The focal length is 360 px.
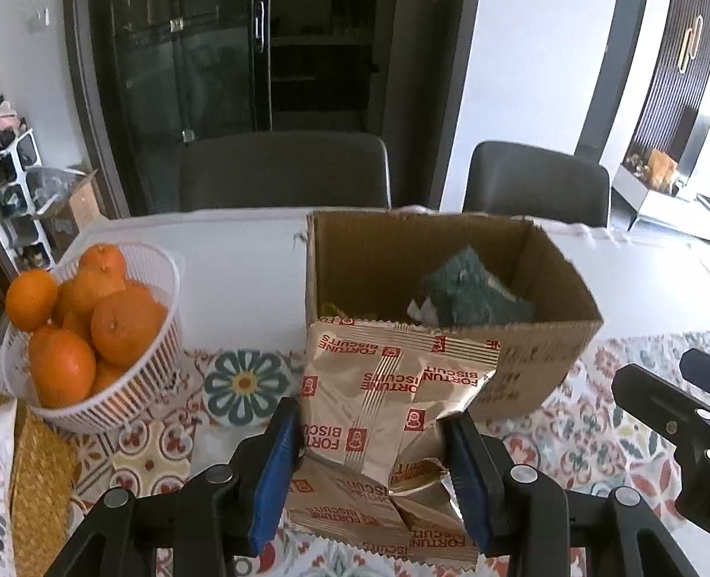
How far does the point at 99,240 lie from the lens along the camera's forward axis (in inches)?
21.32

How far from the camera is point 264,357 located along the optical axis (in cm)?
38.9

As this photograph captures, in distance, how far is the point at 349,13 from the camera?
2.512 metres

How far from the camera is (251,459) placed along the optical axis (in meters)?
0.080

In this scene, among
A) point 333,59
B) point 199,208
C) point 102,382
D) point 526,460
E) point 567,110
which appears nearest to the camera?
point 102,382

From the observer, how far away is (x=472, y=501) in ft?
0.235

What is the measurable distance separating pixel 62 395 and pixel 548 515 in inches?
13.90

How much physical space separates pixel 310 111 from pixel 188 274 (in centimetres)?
290.6

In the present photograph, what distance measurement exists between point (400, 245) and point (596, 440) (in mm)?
312

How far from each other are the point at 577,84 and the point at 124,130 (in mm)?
1938

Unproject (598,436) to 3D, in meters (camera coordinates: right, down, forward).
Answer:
(0.276, 0.165, 0.320)

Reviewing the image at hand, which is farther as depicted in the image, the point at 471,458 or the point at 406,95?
the point at 406,95

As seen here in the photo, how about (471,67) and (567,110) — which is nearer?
(471,67)

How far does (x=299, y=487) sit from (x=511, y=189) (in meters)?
0.691

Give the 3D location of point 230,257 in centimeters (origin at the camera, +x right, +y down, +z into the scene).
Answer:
(-18.2, -4.7, 51.0)

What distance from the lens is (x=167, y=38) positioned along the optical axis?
1035 mm

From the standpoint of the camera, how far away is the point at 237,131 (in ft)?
4.495

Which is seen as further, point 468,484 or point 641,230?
point 641,230

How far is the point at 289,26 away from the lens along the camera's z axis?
256.7 centimetres

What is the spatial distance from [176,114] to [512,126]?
139.1 cm

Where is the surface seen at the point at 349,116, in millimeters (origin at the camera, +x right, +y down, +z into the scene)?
(-59, -1473, 2865)

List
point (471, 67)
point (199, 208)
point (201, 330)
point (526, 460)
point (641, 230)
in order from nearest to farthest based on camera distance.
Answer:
point (526, 460) < point (201, 330) < point (199, 208) < point (471, 67) < point (641, 230)

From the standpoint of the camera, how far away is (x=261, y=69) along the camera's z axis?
3.879ft
